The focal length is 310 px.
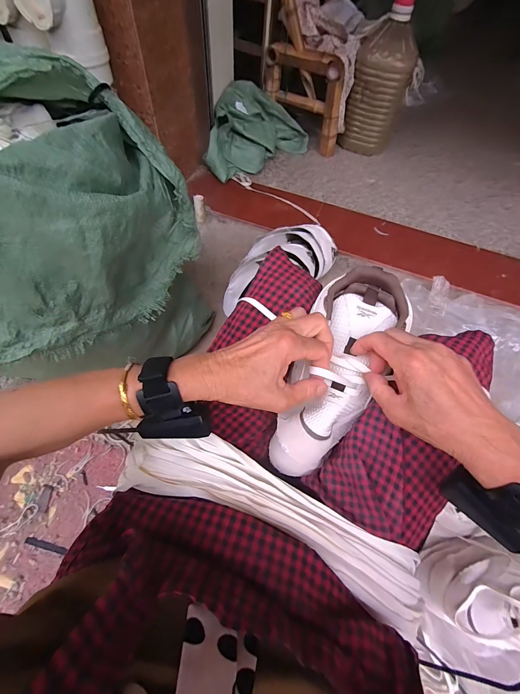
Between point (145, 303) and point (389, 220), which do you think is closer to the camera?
point (145, 303)

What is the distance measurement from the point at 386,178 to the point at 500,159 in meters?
0.539

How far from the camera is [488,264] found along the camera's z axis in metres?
0.922

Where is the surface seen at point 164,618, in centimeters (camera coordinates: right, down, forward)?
(-5.9, 16.7, 19.3)

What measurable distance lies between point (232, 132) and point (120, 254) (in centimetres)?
84.8

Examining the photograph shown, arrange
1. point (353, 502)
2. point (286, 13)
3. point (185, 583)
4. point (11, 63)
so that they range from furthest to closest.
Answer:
point (286, 13), point (11, 63), point (353, 502), point (185, 583)

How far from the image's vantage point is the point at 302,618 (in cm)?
23.8

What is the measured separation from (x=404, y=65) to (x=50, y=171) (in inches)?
45.73

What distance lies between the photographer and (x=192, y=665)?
6.77 inches

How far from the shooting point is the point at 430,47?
1527 mm

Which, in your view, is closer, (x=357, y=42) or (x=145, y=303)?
(x=145, y=303)

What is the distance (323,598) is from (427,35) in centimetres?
226.0

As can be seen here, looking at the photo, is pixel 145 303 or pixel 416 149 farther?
pixel 416 149

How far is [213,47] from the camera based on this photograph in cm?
102.4

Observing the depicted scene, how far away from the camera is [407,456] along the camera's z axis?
0.334m

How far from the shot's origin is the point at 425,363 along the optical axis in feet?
0.864

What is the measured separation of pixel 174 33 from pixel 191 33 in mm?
57

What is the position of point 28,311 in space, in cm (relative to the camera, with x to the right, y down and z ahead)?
(-36.7, -5.6, 49.4)

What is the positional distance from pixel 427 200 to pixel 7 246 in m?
1.212

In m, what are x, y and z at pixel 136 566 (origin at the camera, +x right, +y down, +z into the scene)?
(-0.082, 0.147, 0.208)

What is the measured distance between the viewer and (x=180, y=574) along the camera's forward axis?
223mm

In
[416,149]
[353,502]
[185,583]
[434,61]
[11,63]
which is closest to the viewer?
[185,583]

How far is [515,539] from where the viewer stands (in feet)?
0.828
